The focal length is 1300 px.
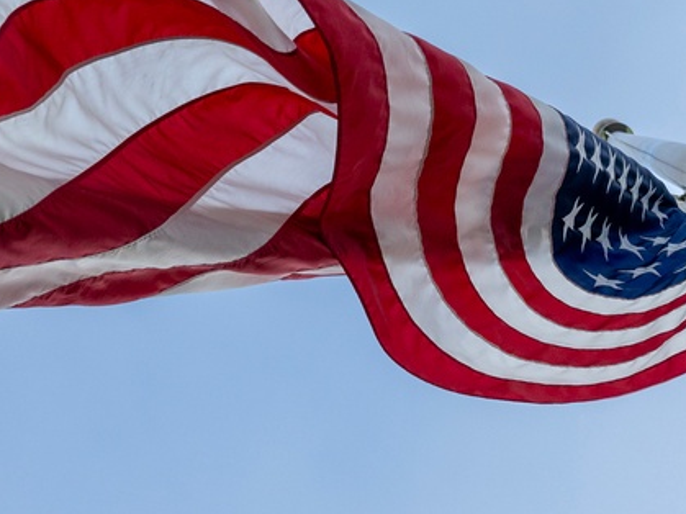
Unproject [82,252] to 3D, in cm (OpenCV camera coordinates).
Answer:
(-173, -3, 871)

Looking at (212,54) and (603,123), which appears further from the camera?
(603,123)

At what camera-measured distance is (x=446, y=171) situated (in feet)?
29.0

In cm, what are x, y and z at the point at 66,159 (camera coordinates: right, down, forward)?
(-182, -64, 863)

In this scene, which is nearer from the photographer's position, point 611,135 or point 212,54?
point 212,54

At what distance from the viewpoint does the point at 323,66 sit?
9061mm

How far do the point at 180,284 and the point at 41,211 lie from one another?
116 centimetres

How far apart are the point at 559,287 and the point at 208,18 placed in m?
3.15

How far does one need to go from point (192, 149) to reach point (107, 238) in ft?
2.71

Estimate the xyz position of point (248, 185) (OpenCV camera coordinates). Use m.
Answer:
(-0.66, -0.50, 9.15)

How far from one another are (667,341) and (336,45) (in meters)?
3.66

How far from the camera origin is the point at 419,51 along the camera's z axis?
8673 mm

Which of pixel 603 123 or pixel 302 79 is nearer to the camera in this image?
pixel 302 79

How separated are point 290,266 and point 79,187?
1573mm

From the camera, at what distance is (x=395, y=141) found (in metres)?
8.44

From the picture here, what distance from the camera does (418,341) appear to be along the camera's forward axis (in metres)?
8.87

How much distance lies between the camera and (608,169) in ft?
31.4

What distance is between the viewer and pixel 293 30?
9142mm

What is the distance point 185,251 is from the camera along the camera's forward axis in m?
8.98

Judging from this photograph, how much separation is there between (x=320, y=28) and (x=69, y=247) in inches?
89.1

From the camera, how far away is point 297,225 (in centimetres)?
920
